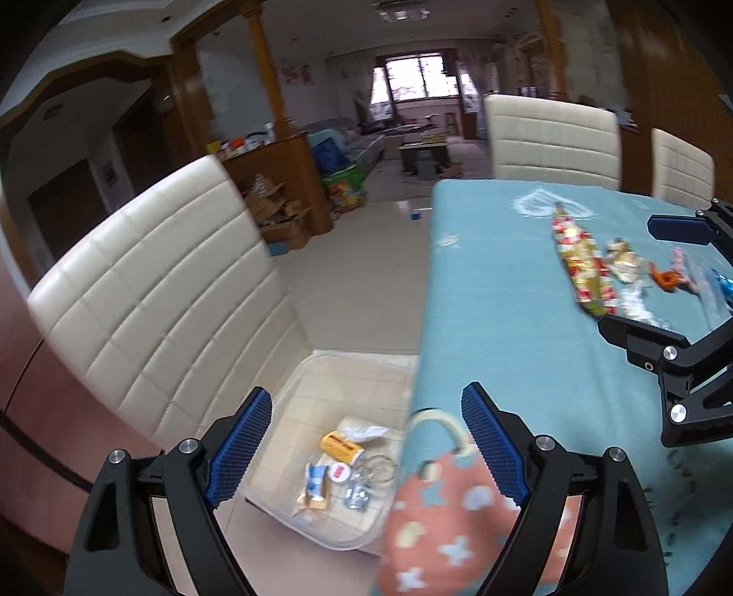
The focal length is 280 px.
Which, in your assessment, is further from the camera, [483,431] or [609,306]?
[609,306]

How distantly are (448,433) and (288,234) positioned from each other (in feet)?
7.000

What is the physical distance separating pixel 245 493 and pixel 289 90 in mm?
4408

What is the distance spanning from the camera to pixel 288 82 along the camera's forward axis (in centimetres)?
289.3

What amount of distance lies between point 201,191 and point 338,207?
2247mm

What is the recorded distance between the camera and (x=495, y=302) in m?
0.257

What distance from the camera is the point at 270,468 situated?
1.513 feet

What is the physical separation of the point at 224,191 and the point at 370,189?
277.7 cm

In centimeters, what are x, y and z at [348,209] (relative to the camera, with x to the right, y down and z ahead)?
(-16.6, -95.5, 250.3)

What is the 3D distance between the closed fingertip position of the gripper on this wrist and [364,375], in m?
0.323

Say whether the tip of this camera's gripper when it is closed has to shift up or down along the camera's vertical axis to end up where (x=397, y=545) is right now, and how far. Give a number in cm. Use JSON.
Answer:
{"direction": "down", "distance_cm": 10.7}

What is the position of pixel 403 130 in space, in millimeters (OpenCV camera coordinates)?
(643, -3172, 4181)

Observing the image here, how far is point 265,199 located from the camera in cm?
190.7

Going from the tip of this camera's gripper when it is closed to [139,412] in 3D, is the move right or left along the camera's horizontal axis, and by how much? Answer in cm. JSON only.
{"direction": "left", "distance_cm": 29.3}

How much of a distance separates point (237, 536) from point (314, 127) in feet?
15.287

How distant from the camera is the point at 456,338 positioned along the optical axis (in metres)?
0.237

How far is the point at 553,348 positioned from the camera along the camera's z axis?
0.201 metres

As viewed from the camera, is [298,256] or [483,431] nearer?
[483,431]

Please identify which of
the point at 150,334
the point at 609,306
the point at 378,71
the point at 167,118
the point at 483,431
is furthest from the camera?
the point at 378,71

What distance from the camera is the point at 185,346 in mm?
349

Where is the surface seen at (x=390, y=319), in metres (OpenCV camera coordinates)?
(0.117, 0.036, 1.378)

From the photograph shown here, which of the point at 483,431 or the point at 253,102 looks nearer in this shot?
the point at 483,431

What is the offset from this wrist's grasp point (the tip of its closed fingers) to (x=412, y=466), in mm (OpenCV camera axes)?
(31, 70, 38)

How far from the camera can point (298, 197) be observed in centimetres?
207.7

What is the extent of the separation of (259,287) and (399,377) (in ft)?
0.968

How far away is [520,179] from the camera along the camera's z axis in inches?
22.77

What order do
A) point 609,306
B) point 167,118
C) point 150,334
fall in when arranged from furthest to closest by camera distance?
point 167,118 → point 150,334 → point 609,306
